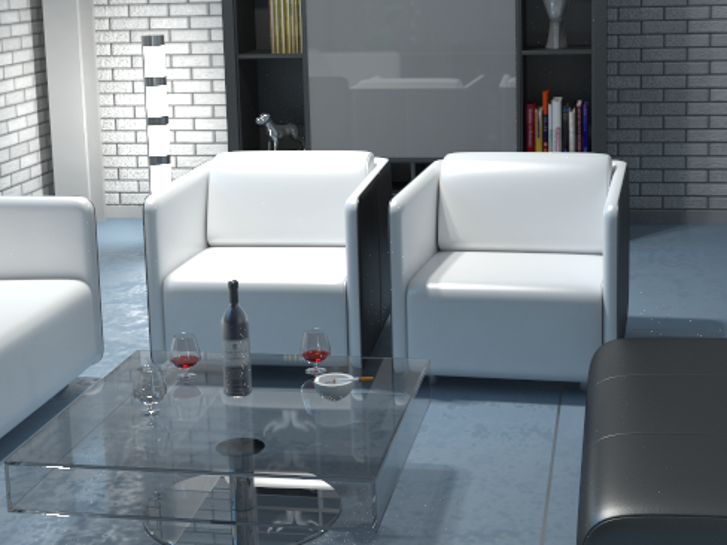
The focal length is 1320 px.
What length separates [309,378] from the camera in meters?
3.73

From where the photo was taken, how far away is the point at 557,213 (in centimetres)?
484

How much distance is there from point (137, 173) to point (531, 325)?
3.80 metres

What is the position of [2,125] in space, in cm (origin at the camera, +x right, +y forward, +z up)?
(-190, 692, 77)

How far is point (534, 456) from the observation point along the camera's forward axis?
3.93m

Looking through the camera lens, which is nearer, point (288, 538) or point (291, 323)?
point (288, 538)

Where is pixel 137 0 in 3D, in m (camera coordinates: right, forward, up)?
(-1.27, 7.34, 1.53)

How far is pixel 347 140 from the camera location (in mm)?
6704

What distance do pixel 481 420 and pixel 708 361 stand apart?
2.82ft

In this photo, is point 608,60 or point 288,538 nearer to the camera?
point 288,538

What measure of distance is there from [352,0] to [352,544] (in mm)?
3739

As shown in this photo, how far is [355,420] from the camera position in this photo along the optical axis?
339 centimetres

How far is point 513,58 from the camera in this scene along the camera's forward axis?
6451mm

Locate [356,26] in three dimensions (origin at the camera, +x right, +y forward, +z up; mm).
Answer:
(-34, 6556, 1236)

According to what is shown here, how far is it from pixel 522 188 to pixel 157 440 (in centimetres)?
206

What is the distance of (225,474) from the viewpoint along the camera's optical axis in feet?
10.1

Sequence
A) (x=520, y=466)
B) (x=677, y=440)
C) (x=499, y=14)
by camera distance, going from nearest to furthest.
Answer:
(x=677, y=440), (x=520, y=466), (x=499, y=14)

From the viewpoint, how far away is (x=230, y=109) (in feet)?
22.2

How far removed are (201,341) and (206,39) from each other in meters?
3.12

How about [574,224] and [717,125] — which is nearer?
[574,224]

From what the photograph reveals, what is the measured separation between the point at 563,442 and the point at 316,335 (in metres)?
0.86

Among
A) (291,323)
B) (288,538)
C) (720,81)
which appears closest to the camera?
(288,538)

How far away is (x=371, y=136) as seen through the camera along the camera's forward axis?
668 cm
